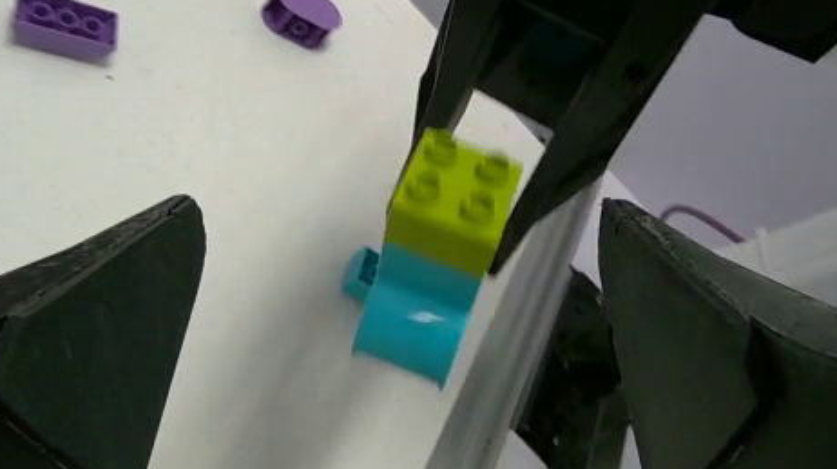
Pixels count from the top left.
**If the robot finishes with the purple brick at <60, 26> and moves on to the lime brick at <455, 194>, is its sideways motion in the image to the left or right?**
Right.

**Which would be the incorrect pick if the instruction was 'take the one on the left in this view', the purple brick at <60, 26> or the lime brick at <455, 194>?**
The lime brick.

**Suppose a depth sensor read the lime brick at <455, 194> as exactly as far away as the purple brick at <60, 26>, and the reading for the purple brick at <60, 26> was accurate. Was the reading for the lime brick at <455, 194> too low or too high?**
Too high.

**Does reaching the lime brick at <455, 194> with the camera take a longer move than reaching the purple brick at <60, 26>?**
No.

